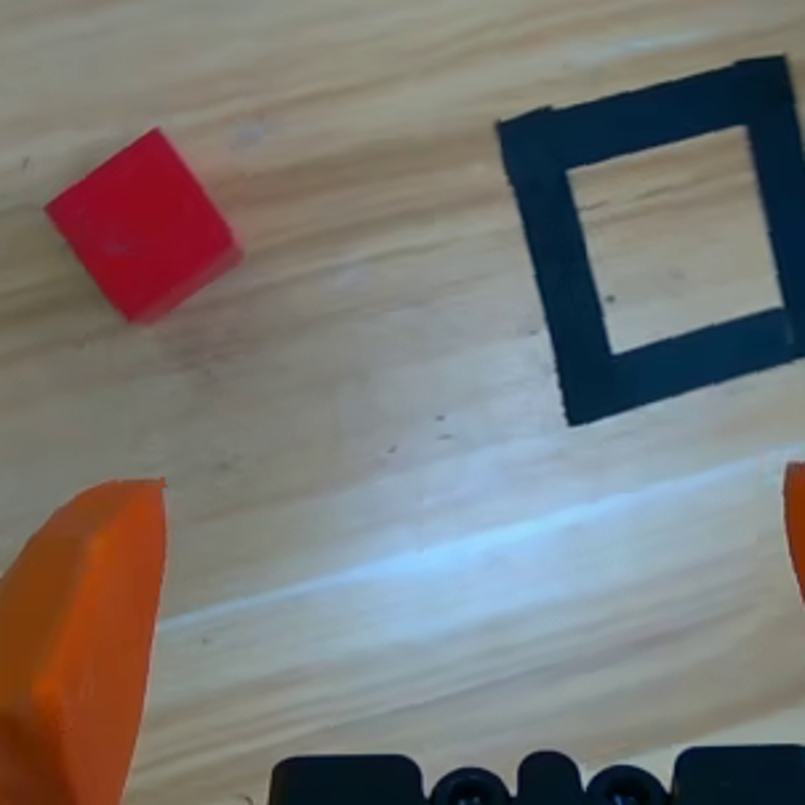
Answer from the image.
Operator: Is it a mistake to think the red cube seen at (139,219) is larger in real life than the black tape square? Answer in JSON.
Robot: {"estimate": "yes"}
Operator: If you moved each item into the custom-cut foam slot meant for the other, which would refuse to go in, the red cube seen at (139,219) or the black tape square? Answer in JSON.
Robot: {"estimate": "the black tape square"}
Operator: To shift a zoomed-in viewing window from the red cube seen at (139,219) over to the black tape square, would the window move left or right? Answer in JSON.
Robot: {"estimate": "right"}
Operator: Would panning the wrist camera slightly right bring the black tape square nearer the image centre? Answer in JSON.
Robot: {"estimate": "yes"}
